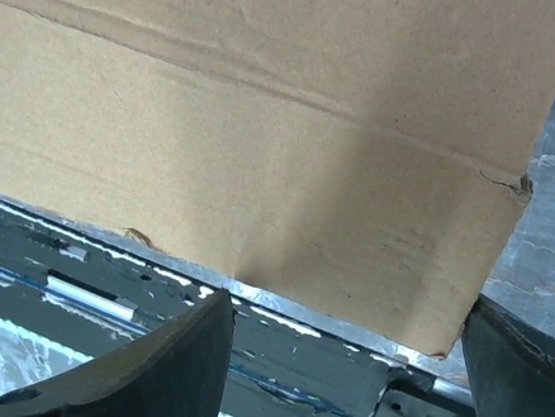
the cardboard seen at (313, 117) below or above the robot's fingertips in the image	above
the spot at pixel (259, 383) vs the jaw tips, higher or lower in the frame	lower
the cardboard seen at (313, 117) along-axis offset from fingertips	0.8 inches
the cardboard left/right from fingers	left: 0.3 inches
